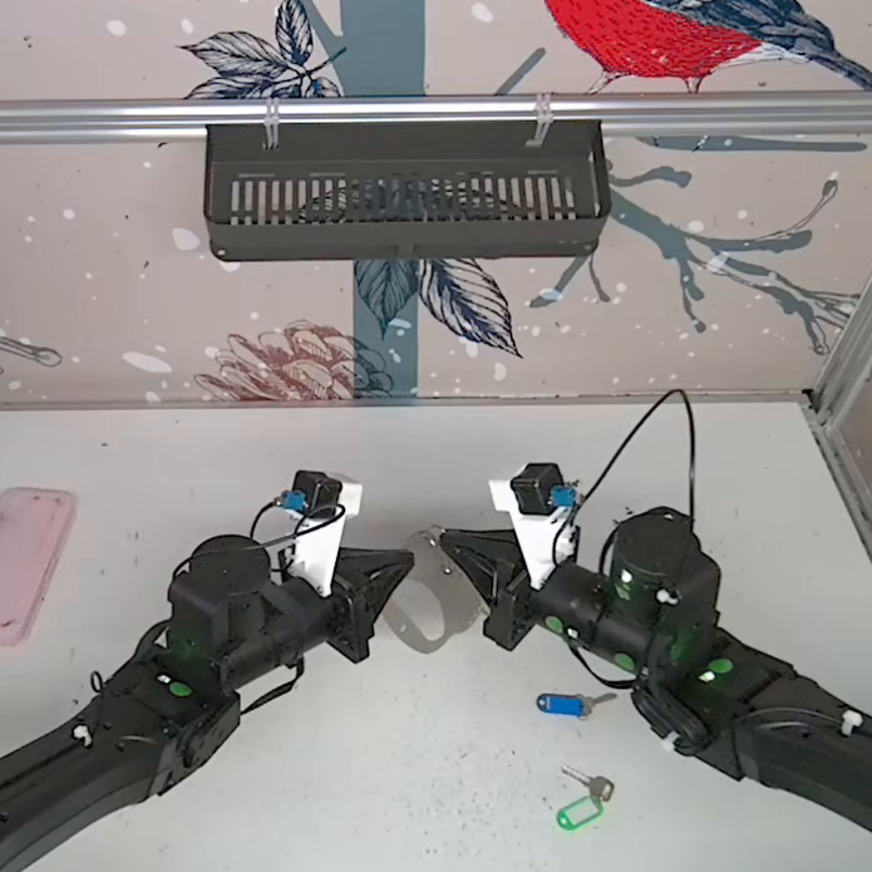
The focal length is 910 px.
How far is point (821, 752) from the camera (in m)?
0.543
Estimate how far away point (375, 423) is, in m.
1.287
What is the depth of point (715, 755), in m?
0.611
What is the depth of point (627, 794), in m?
0.892
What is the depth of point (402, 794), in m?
0.895
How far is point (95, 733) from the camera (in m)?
0.570
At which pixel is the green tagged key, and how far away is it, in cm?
(580, 812), 88.3 cm
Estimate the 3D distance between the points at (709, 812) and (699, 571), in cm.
40.0
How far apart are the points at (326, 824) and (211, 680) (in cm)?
30.5
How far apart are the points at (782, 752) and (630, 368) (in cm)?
77.0
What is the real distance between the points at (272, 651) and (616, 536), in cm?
26.6
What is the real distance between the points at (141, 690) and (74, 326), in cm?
71.5
